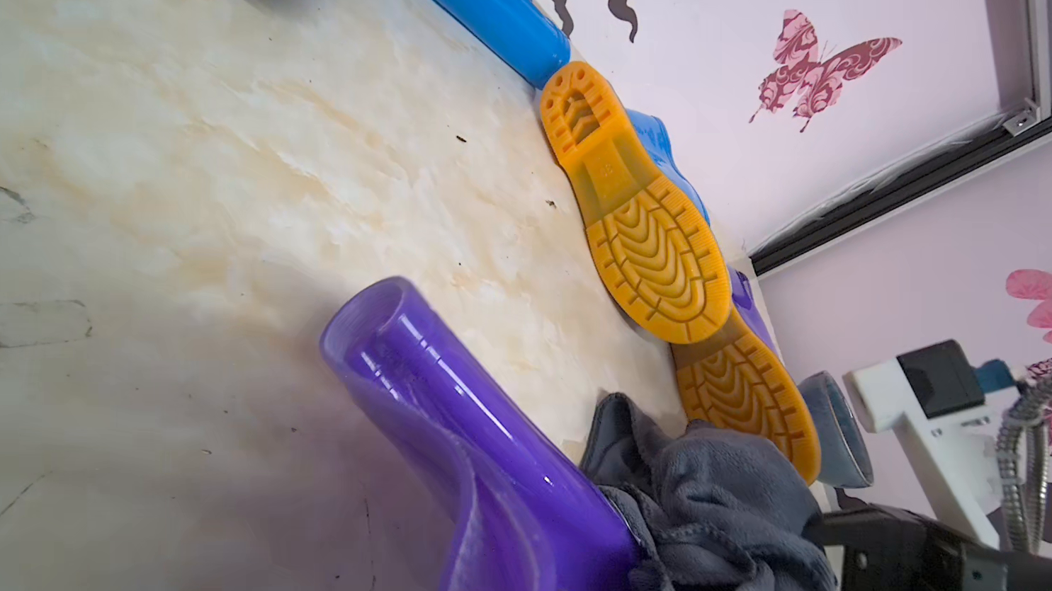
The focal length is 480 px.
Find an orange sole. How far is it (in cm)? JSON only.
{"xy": [652, 242], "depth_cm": 36.6}
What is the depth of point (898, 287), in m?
0.755
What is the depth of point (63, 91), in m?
0.155
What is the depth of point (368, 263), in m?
0.220
